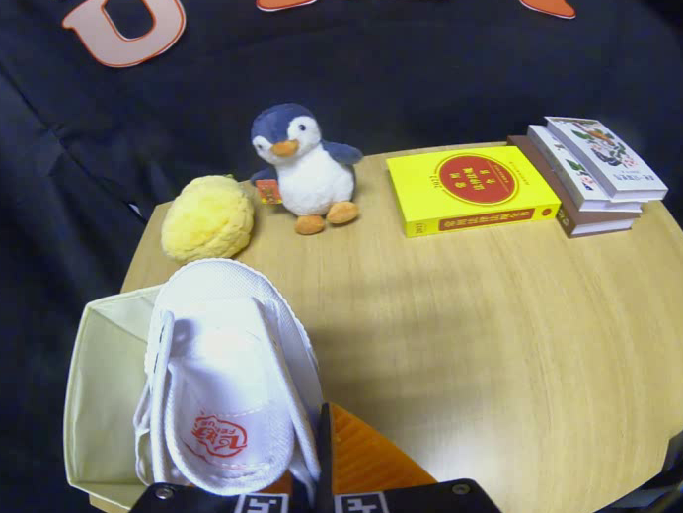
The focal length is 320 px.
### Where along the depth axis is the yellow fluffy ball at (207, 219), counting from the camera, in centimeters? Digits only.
44

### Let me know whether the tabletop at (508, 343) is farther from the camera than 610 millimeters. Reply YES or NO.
NO

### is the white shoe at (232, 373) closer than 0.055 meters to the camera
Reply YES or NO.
NO

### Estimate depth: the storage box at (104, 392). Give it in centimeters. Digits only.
27

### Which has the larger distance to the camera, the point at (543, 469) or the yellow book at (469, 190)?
yellow book at (469, 190)

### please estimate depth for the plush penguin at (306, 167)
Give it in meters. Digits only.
0.45

